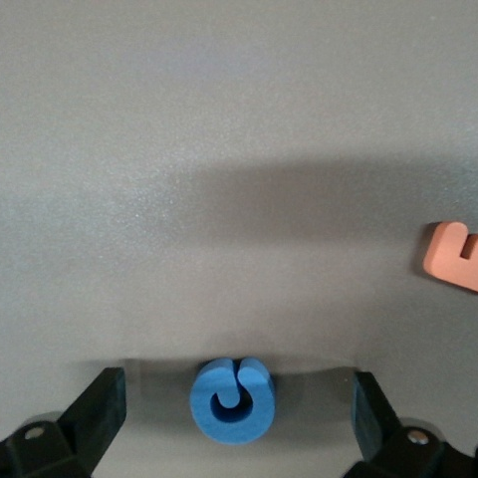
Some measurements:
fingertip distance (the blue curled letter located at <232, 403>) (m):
0.019
